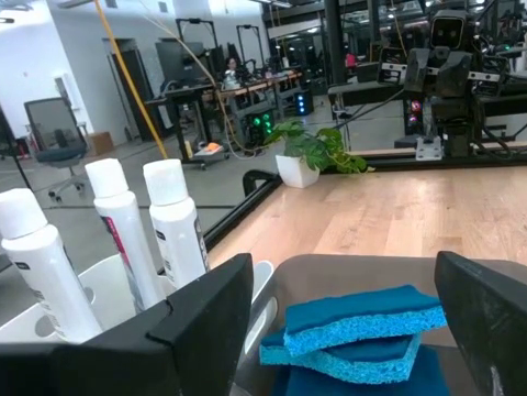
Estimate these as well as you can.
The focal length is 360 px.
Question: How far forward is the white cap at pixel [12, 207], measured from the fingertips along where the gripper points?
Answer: Around 0.122 metres to go.

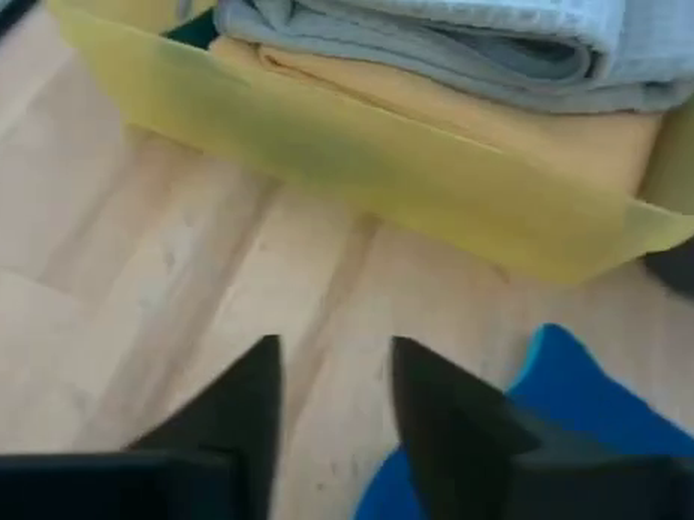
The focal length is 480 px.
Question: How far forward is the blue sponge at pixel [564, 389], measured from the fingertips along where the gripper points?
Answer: Around 0.056 metres to go.

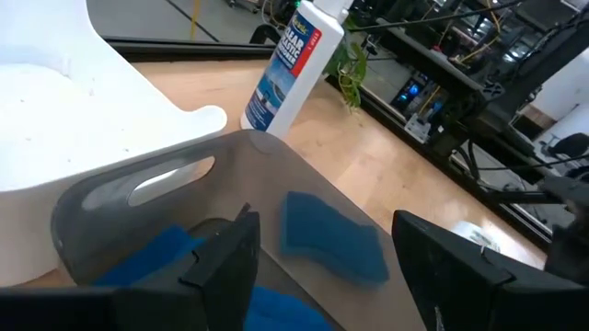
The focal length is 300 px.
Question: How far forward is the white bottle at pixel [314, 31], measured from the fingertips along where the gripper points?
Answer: Around 0.194 metres to go.

